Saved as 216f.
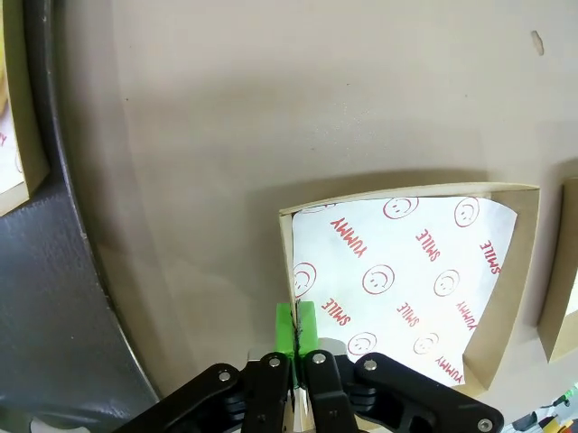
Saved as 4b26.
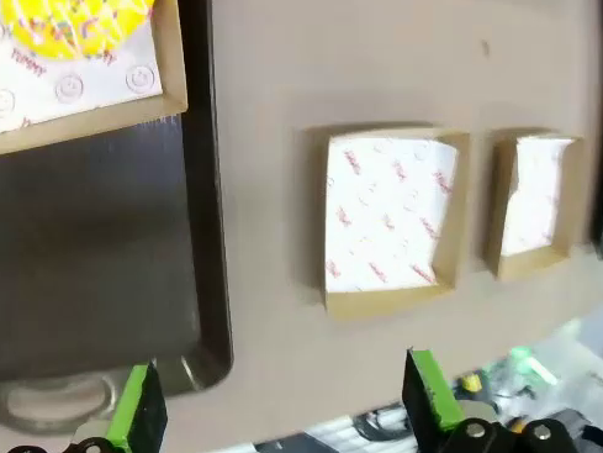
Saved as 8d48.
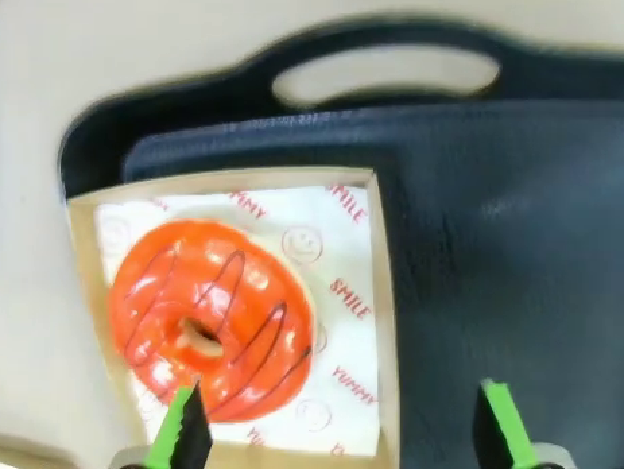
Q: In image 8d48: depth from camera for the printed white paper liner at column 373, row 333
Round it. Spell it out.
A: twenty centimetres
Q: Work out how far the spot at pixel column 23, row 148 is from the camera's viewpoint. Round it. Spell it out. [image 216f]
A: eleven centimetres
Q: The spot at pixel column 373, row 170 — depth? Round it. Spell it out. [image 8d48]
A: twenty centimetres
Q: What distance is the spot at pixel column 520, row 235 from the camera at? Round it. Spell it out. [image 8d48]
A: nineteen centimetres
